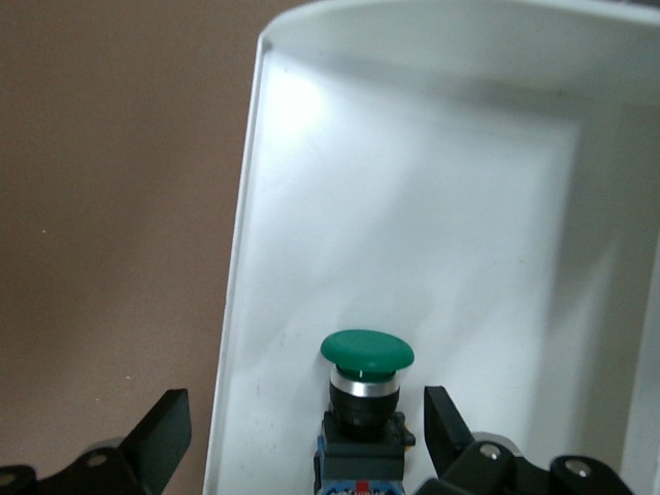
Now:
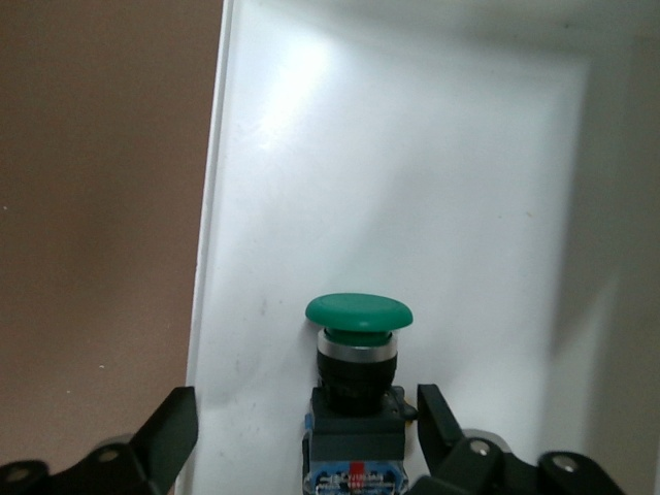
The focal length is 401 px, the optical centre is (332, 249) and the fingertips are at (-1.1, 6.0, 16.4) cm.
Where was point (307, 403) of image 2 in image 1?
[319, 426]
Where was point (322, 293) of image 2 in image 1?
[335, 330]
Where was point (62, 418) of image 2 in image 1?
[91, 422]
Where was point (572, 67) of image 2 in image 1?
[565, 125]
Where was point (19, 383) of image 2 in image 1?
[52, 389]
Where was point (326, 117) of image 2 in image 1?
[341, 169]
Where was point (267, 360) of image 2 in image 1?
[284, 386]
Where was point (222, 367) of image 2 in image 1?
[244, 391]
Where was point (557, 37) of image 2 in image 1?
[551, 103]
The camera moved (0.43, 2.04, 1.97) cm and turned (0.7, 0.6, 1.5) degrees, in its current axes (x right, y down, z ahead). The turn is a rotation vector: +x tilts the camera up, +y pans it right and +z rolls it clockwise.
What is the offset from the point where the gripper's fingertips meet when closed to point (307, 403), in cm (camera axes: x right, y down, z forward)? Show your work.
Same point in image 1: (319, 426)
Lens distortion: small
Corrected for the turn = (319, 426) rotated by (-0.7, -0.6, -1.5) degrees = (319, 432)
Disparity in y = 432 - 403 = 29 px
Pixels from centre = 432 - 249 = 183 px
Depth = (focal length × move down - pixels from centre × move ahead) / disparity = (401 × 2.04 - 183 × 1.97) / 29 = (818.04 - 360.51) / 29 = 457.53 / 29 = 15.8 cm
Right of the camera = (x - centre x) × depth / focal length = (307 - 332) × 15.8 / 401 = -1.0 cm
Down from the camera = (y - centre y) × depth / focal length = (403 - 249) × 15.8 / 401 = 6.1 cm
From the fingertips = (right, down, depth) - fingertips = (-1.0, 6.1, 15.8) - (-1.1, 6.0, 16.4) = (0.1, 0.1, -0.6) cm
Between the fingers? yes
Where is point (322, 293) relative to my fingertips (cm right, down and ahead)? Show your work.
Same point in image 1: (335, 330)
Lens distortion: small
Corrected for the turn = (335, 330) rotated by (-0.7, -0.6, -1.5) degrees = (333, 335)
Disparity in y = 335 - 293 = 42 px
Pixels from centre = 335 - 249 = 86 px
Depth = (focal length × move down - pixels from centre × move ahead) / disparity = (401 × 2.04 - 86 × 1.97) / 42 = (818.04 - 169.42) / 42 = 648.62 / 42 = 15.4 cm
Right of the camera = (x - centre x) × depth / focal length = (322 - 332) × 15.4 / 401 = -0.4 cm
Down from the camera = (y - centre y) × depth / focal length = (293 - 249) × 15.4 / 401 = 1.7 cm
From the fingertips = (right, down, depth) - fingertips = (-0.4, 1.7, 15.4) - (-1.1, 6.0, 16.4) = (0.7, -4.3, -1.0) cm
Between the fingers? no
